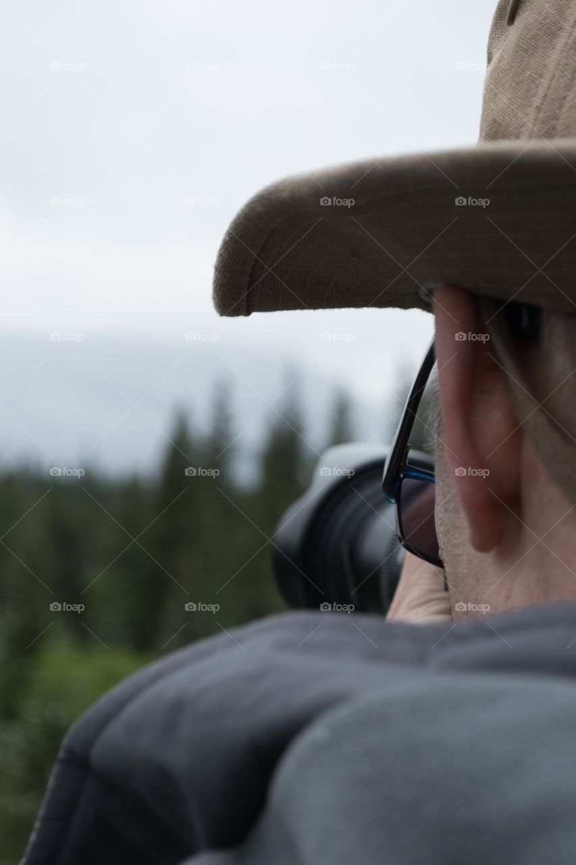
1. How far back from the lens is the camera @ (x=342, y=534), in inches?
approx. 21 in
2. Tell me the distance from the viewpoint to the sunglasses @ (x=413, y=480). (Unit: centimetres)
approx. 42 cm
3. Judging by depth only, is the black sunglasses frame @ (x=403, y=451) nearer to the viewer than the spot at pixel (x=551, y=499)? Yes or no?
no
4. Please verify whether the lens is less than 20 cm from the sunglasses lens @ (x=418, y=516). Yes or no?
no
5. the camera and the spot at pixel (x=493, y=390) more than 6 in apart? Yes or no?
yes
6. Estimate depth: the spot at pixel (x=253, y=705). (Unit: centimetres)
approx. 25 cm
